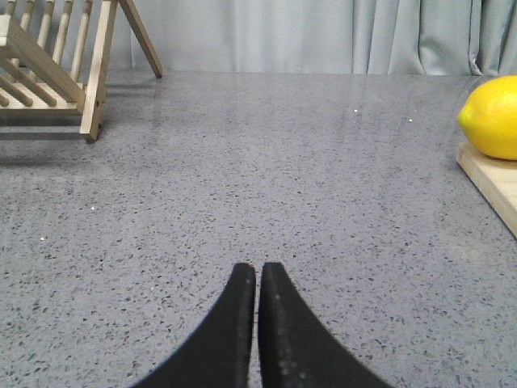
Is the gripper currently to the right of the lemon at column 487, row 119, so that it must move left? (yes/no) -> no
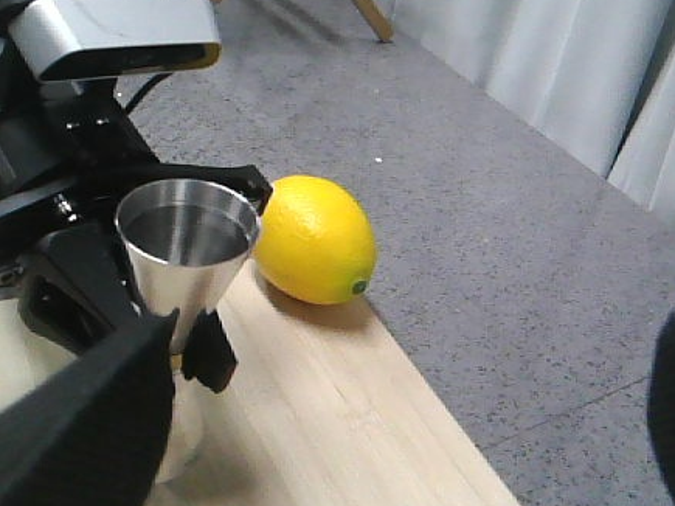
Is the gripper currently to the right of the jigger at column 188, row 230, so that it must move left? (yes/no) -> yes
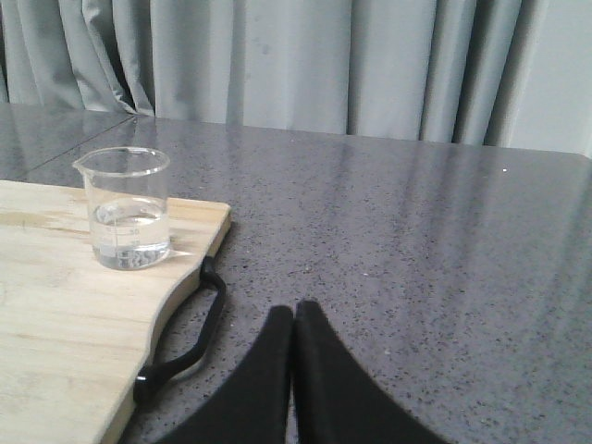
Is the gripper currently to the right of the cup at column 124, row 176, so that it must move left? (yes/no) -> yes
